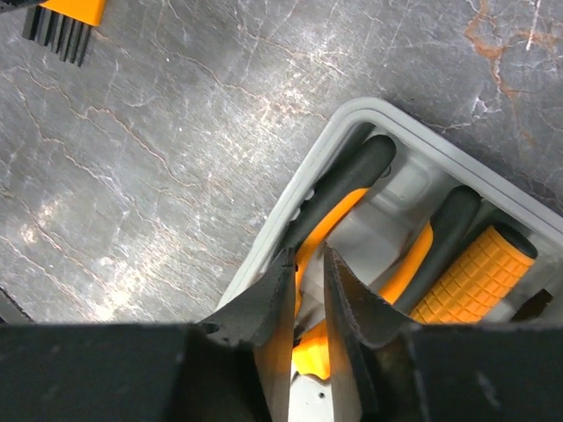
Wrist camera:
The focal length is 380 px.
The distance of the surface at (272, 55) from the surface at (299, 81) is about 0.016 m.
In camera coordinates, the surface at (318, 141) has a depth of 0.140 m.
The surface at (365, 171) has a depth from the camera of 0.135 m.
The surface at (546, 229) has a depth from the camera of 0.118 m.
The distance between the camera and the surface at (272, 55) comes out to 0.160 m.
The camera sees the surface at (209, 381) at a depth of 0.041 m.
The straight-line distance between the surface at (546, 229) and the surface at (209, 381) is 0.123 m.
